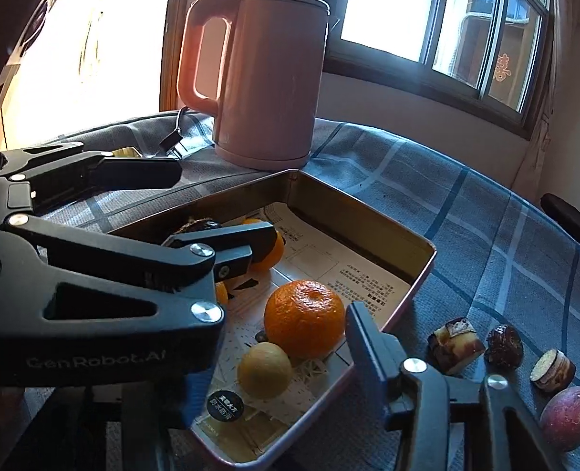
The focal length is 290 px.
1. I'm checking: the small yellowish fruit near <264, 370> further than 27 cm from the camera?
No
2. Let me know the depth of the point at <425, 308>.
21.1 cm
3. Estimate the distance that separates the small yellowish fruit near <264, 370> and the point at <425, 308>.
14.5 cm
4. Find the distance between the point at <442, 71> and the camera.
123.2 cm
